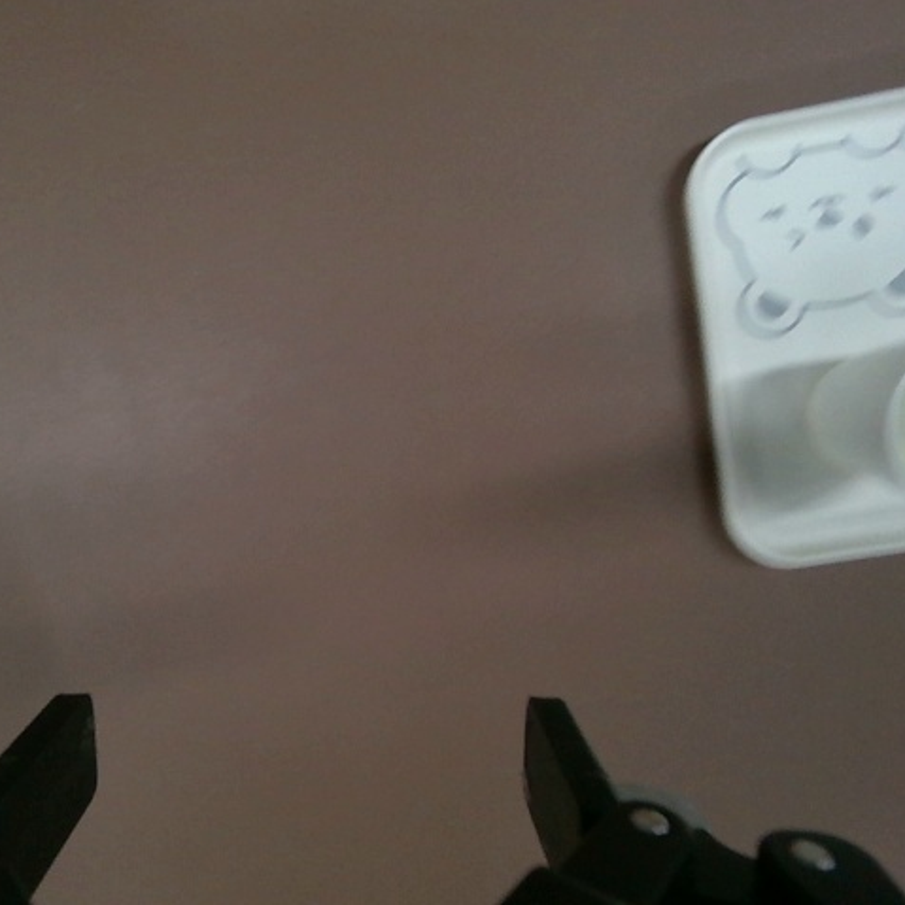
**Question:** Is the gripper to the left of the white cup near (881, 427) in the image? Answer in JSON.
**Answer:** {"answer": true}

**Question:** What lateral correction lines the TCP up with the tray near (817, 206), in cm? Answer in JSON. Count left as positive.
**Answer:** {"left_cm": -23.7}

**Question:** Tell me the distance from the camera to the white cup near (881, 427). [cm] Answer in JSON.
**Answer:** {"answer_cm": 32.0}

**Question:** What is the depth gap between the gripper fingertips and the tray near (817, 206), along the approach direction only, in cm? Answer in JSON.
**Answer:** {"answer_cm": 21.0}

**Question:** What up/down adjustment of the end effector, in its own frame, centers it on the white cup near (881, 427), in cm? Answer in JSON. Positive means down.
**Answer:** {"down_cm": -6.2}

